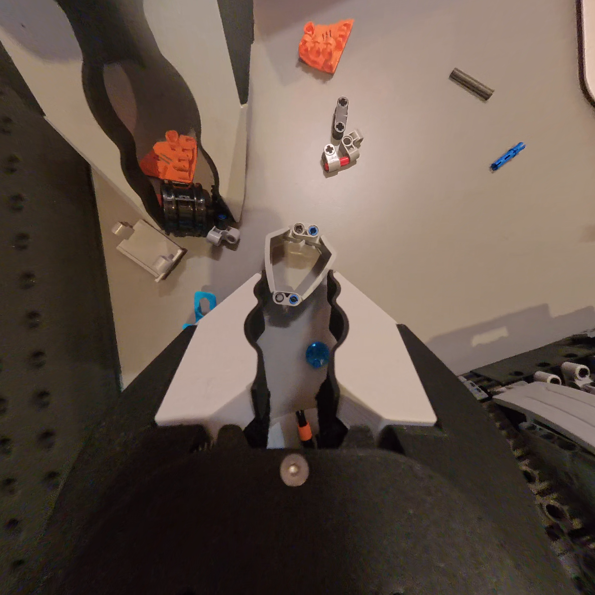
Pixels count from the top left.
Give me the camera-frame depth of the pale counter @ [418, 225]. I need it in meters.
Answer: 0.169 m
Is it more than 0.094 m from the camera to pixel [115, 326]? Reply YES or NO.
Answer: YES
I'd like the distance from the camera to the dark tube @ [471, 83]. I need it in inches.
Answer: 6.6 in
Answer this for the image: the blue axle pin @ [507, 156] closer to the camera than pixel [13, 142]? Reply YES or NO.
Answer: NO
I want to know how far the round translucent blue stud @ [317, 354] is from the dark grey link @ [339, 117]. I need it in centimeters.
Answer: 15.2 cm
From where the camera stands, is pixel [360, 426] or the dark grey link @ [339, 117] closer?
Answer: pixel [360, 426]
